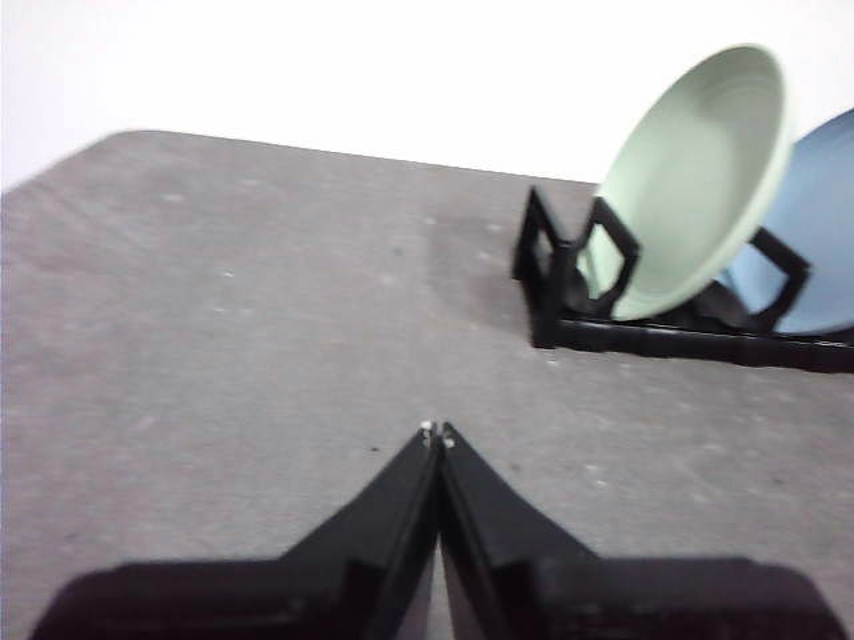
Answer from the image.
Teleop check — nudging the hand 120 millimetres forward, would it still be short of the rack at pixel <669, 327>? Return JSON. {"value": true}
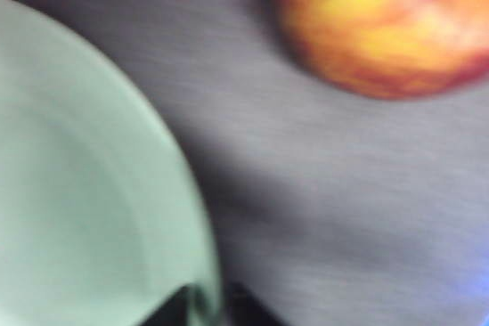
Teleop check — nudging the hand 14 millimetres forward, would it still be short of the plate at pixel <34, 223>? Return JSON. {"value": true}
